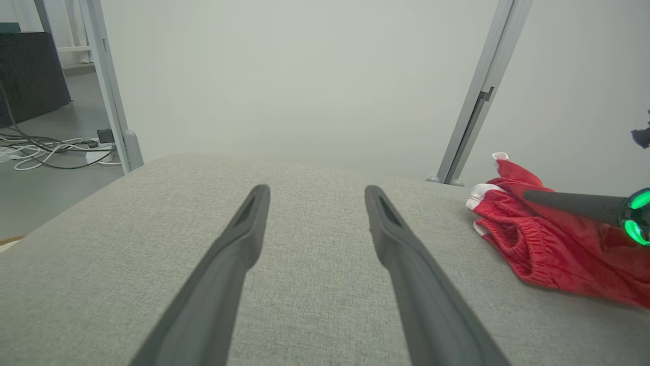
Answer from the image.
By my estimate, the spot at column 577, row 143 is 619 millimeters from the camera.
Relative to the spot at column 442, row 319, the spot at column 502, row 313 is further back by 150 millimeters.
The spot at column 442, row 319 and the spot at column 122, row 331 sit about 221 millimeters from each other.
Of the pair the spot at column 271, row 119 and the spot at column 207, row 290, the one farther out is the spot at column 271, row 119.
Looking through the camera, the spot at column 122, row 331 is about 170 millimeters away.
The segment joining the spot at column 271, row 119 and the spot at column 577, row 143 has a length of 820 millimeters.
Relative to the camera, the spot at column 557, row 19 sits at a depth of 512 millimeters.
